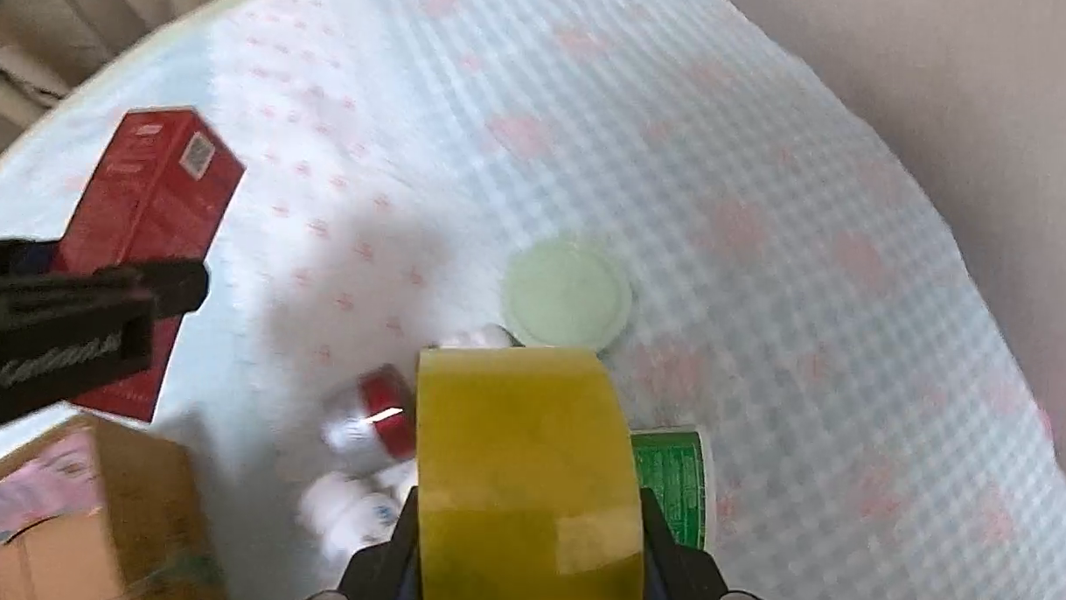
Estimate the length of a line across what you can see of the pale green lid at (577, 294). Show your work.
Physical span ≈ 6.9 cm
Edge pixels: (501, 286), (632, 301)
Span in the image = √((632 − 501)² + (301 − 286)²) = 132 px
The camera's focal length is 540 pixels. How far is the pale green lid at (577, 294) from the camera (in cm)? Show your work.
Distance from the camera = focal length × physical span / span in the image = 540 × 6.9 / 132 = 28.2 cm
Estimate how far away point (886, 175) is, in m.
0.34
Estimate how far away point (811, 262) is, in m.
0.32
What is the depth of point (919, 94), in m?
0.40
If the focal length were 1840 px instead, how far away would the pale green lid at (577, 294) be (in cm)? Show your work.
Distance from the camera = focal length × physical span / span in the image = 1840 × 6.9 / 132 = 96.2 cm
